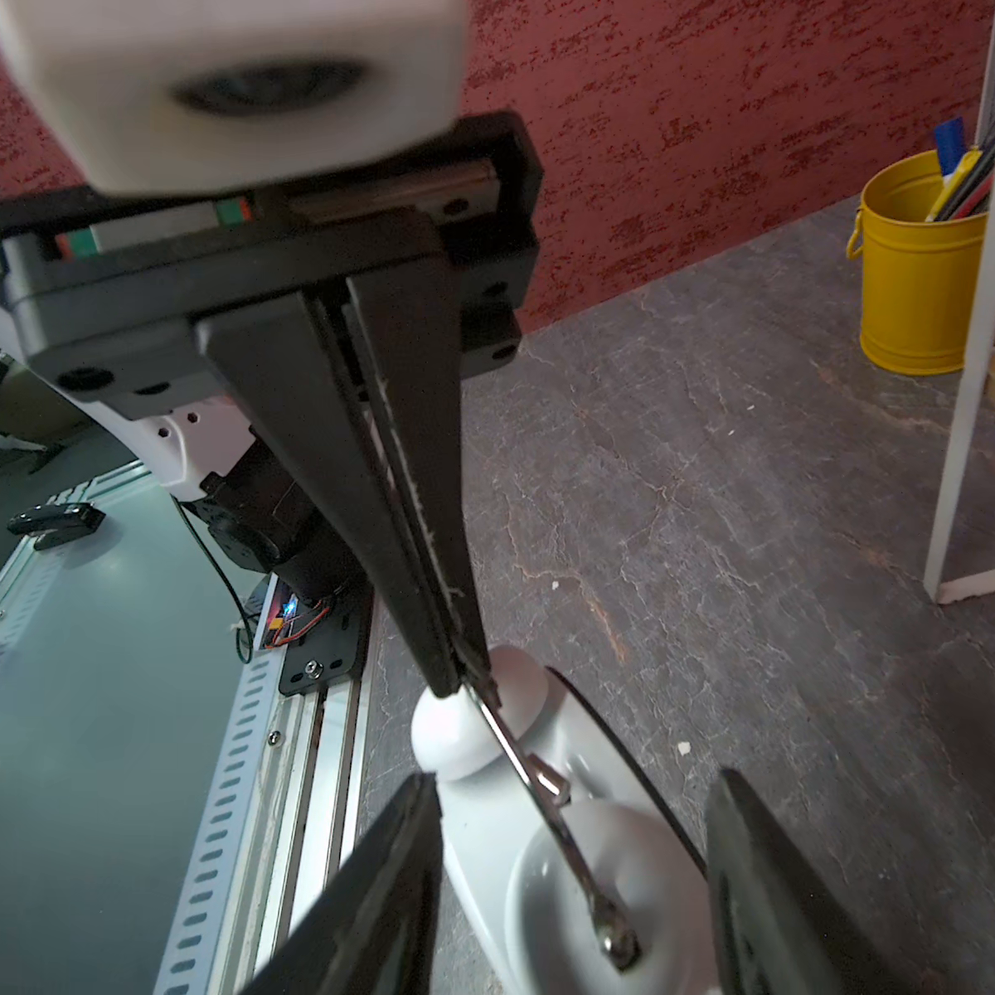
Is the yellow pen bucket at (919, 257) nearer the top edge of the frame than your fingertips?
Yes.
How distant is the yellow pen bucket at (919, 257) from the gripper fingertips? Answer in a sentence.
The Euclidean distance from the gripper fingertips to the yellow pen bucket at (919, 257) is 15.8 inches.
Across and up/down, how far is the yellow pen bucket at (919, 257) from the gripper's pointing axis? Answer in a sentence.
The sideways and vertical offset from the gripper's axis to the yellow pen bucket at (919, 257) is 9.0 inches to the right and 2.0 inches up.
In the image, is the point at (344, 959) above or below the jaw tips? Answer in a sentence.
The point at (344, 959) appears below the jaw tips in the image.
